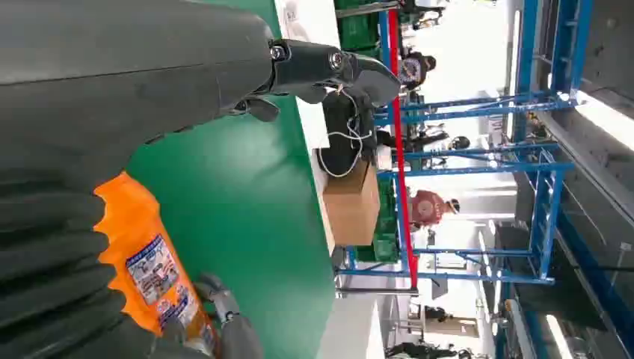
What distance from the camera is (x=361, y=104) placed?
36.33 inches
